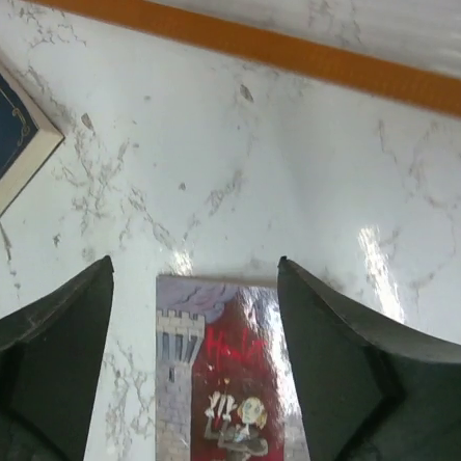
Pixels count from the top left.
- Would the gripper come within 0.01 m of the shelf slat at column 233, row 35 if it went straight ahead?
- No
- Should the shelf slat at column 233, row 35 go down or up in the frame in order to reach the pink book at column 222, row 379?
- Down
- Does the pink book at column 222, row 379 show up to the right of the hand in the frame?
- Yes
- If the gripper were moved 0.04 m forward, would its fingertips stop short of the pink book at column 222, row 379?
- No
